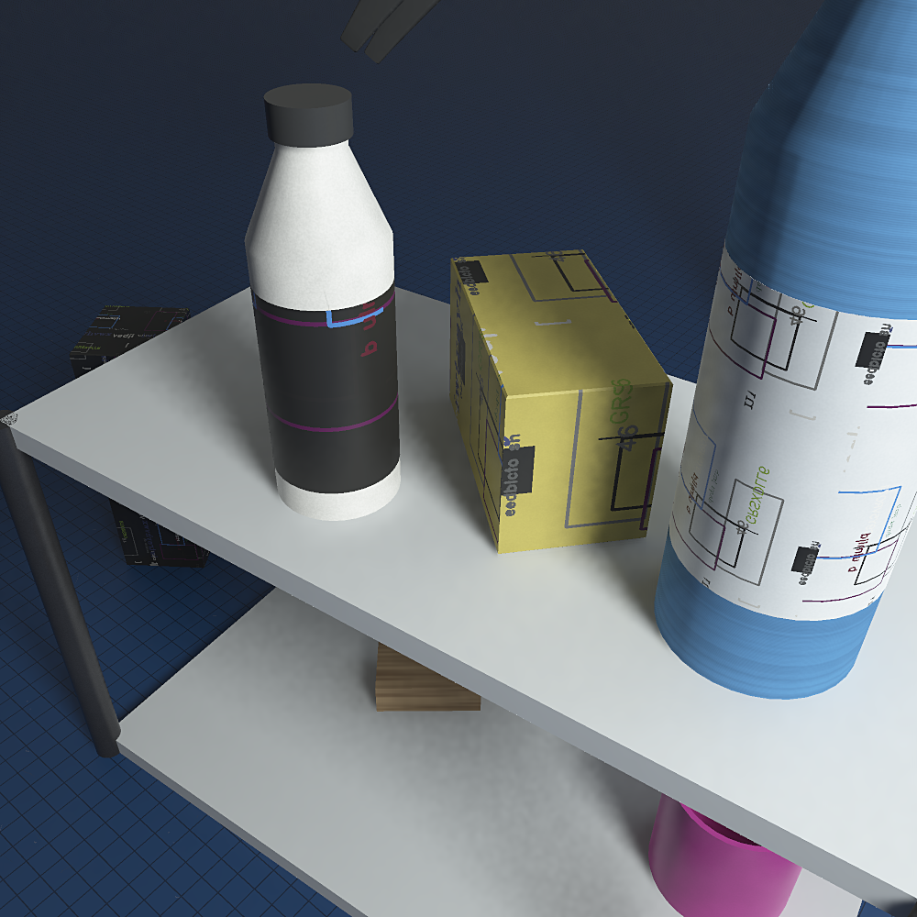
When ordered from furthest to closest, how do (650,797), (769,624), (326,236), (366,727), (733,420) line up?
(366,727) > (650,797) > (326,236) > (769,624) > (733,420)

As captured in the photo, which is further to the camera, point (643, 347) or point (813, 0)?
point (813, 0)

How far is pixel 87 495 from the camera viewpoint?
0.821 metres

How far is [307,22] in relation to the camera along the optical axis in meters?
2.288

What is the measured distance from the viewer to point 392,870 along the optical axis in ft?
1.752

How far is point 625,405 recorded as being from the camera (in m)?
0.349

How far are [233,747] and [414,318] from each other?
298 millimetres

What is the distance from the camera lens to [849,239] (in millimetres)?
229

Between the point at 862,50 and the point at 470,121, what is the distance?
1.552m

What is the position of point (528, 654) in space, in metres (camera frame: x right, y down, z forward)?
(0.026, 0.072, 0.342)

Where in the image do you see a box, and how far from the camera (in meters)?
[554, 400], 0.342 meters

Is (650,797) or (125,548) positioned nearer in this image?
(650,797)

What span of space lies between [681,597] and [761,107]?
164 mm

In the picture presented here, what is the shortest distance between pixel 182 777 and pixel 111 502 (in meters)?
0.230

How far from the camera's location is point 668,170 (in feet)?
4.900

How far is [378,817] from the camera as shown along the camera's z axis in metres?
0.561

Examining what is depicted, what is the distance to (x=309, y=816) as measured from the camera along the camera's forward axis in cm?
56.0

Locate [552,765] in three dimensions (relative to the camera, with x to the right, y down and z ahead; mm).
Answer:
(60, 195, 591)
